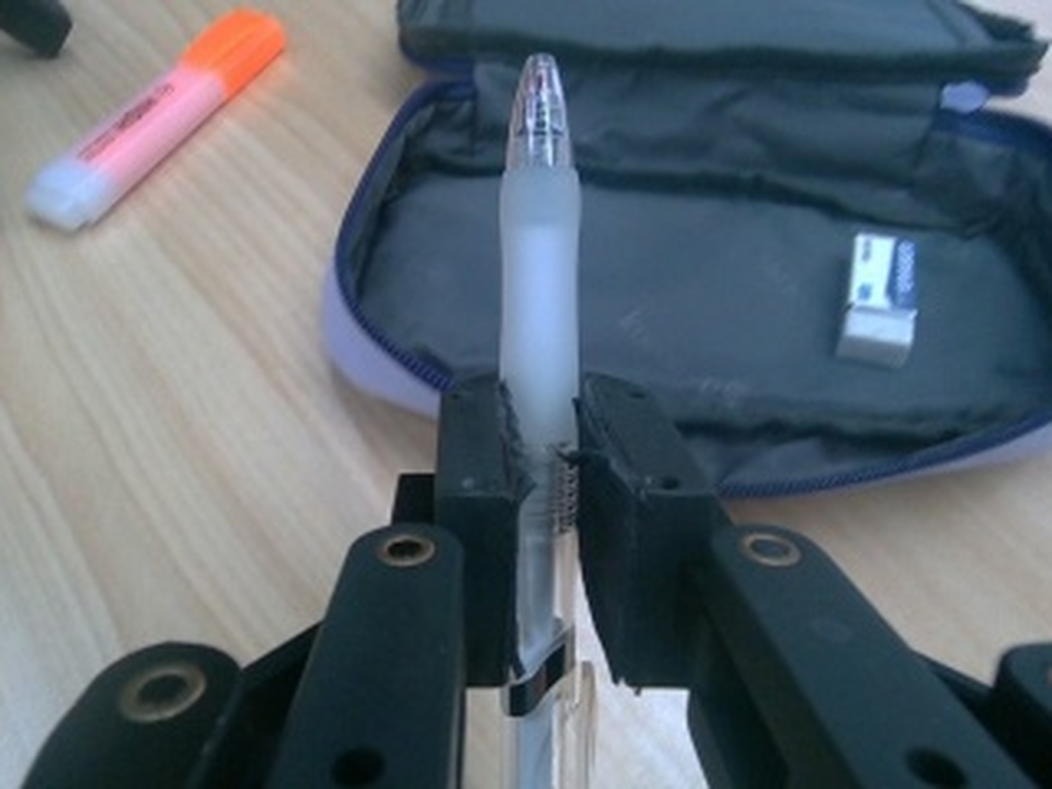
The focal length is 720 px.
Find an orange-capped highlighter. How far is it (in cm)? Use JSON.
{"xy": [152, 116], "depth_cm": 25.2}
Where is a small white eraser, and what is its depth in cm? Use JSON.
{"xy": [879, 297], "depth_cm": 20.2}
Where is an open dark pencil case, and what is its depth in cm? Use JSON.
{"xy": [738, 248], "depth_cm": 22.6}
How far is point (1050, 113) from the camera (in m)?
0.273
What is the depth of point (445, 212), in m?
0.230
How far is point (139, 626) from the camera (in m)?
0.176
